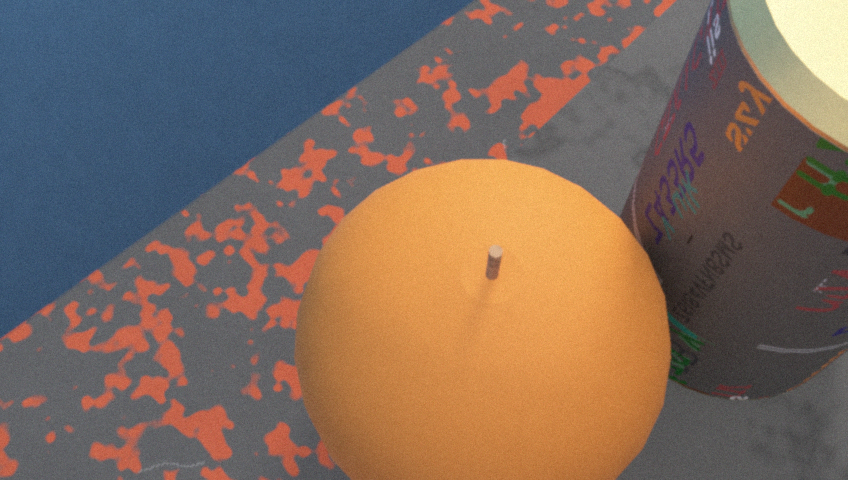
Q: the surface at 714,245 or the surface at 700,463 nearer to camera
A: surface at 714,245
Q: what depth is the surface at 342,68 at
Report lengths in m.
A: 0.896
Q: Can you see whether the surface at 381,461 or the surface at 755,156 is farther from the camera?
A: surface at 381,461
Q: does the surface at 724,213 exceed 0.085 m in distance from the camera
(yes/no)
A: yes
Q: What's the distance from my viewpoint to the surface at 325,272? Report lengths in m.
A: 0.188
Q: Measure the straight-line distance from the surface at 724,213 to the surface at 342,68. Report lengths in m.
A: 0.757
